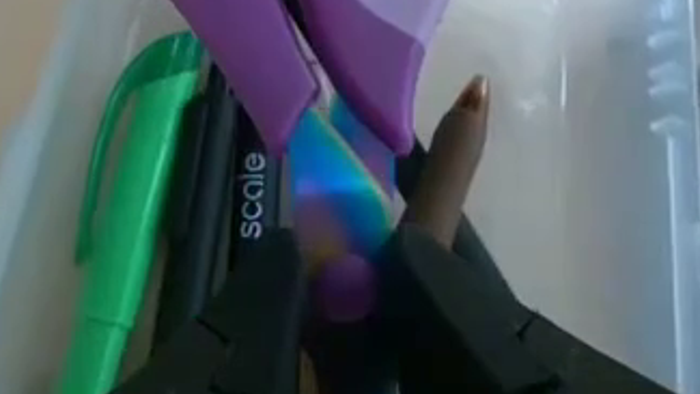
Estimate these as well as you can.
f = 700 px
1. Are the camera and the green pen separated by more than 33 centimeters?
no
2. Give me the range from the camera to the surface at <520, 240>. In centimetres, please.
18.3 centimeters
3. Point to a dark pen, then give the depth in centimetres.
<214, 192>, 13.7 centimeters
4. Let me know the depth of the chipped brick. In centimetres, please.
I don't see any chipped brick in this image.
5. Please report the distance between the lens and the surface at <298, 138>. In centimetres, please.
10.4 centimeters
